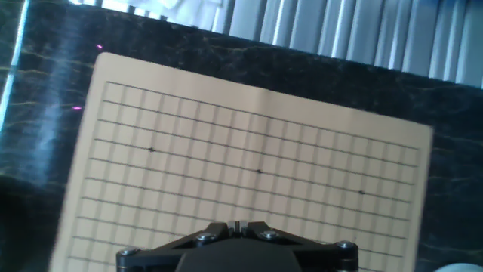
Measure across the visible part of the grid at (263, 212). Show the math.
True size ≈ 41.2 cm
Edges: (84, 175), (405, 241)
Apparent size = √((405 - 84)² + (241 - 175)²) = 328 px
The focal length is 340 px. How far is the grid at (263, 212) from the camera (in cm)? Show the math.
Distance = focal length · true size / apparent size = 340 · 41.2 / 328 = 42.7 cm
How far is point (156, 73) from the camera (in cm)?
42.4
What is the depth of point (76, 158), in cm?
41.0
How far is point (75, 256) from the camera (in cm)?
40.5
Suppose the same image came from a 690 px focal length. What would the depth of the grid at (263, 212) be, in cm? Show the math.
Distance = focal length · true size / apparent size = 690 · 41.2 / 328 = 86.7 cm
